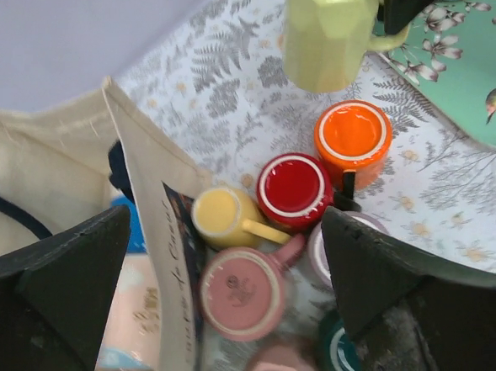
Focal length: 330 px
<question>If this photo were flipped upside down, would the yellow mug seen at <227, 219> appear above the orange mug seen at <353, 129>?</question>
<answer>yes</answer>
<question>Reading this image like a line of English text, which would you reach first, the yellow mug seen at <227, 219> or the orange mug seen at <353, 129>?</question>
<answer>the yellow mug</answer>
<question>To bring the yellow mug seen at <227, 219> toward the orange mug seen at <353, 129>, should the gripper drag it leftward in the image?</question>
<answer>no</answer>
